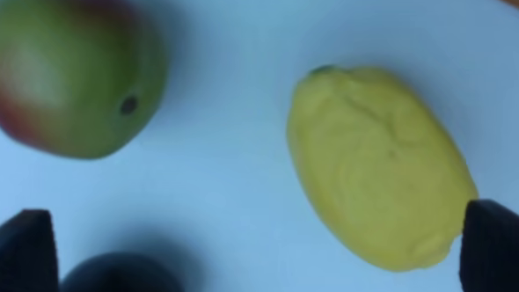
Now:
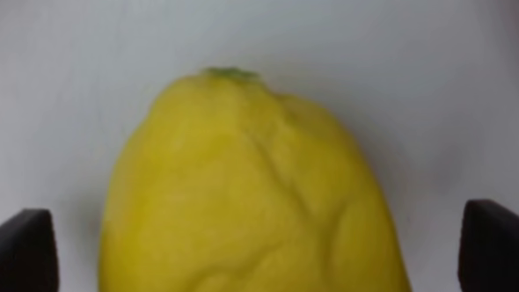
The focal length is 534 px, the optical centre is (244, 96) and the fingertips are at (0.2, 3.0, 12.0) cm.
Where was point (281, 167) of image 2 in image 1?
[358, 101]
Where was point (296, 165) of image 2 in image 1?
[365, 98]
